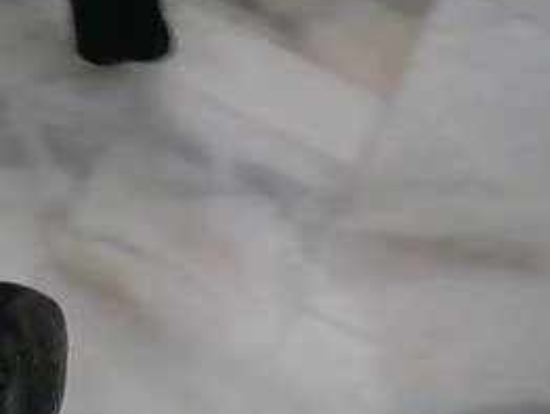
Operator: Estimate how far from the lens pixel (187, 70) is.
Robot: Roughly 42.7 in.
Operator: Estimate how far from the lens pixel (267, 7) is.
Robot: Roughly 44.9 in.
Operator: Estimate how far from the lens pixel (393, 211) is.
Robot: Roughly 38.1 in.
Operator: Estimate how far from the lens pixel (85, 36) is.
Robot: Roughly 37.2 in.
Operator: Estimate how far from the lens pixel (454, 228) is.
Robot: Roughly 37.6 in.
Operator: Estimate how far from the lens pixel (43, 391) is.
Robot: Roughly 3.4 in.
